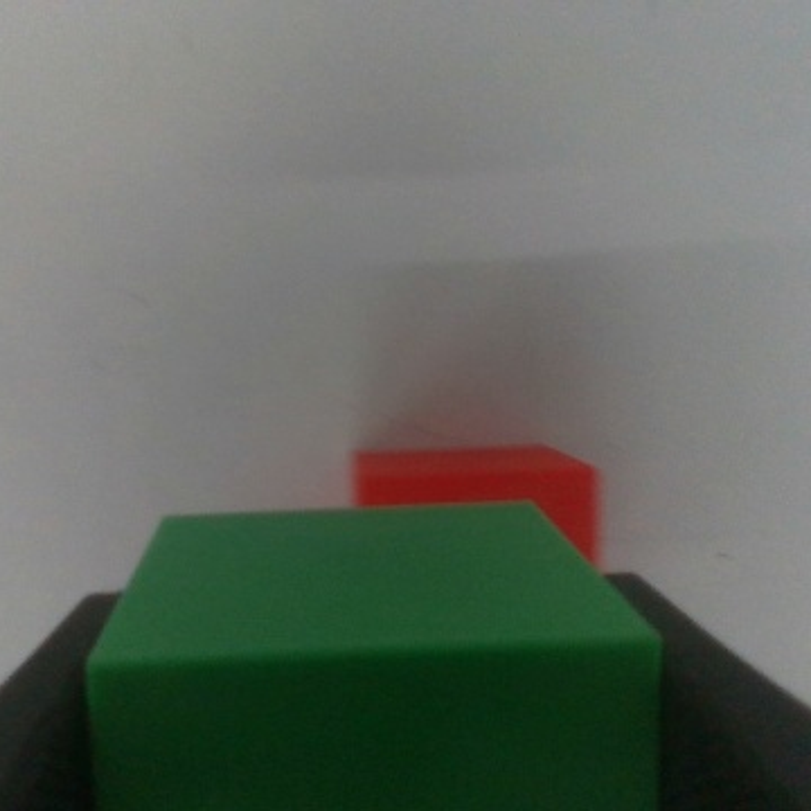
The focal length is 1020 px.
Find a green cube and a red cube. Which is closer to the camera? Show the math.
Green cube: at (390, 656), depth ~ 9.5 cm
Red cube: at (535, 474), depth ~ 23.3 cm
Compare the depths: 9.5 < 23.3
Closer: green cube
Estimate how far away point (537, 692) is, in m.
0.097
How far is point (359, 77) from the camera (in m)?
0.247
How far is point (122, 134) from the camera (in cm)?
24.6
